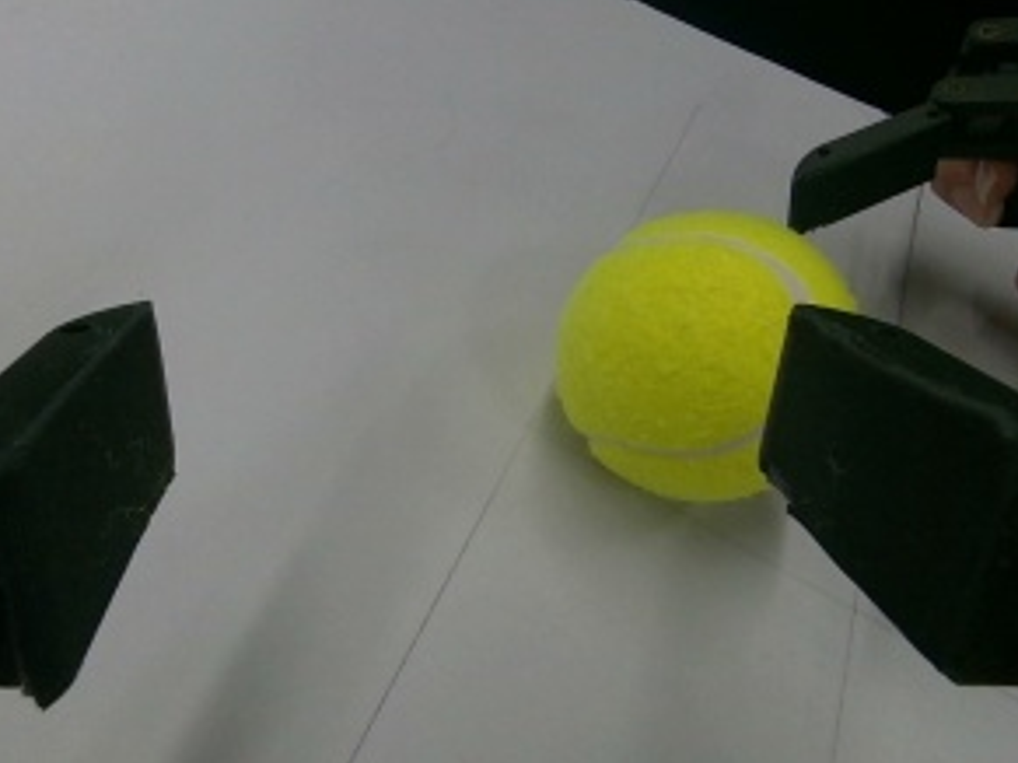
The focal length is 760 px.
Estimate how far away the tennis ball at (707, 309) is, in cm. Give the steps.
Physical size ≈ 6.3 cm
Endpoints: (625, 478), (753, 217)
Size in the image = √((753 − 625)² + (478 − 217)²) = 291 px
Depth = focal length × physical size / size in the image = 760 × 6.3 / 291 = 16.5 cm
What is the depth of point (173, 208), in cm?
21.5
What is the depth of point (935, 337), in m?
0.26
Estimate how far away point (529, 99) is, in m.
0.28
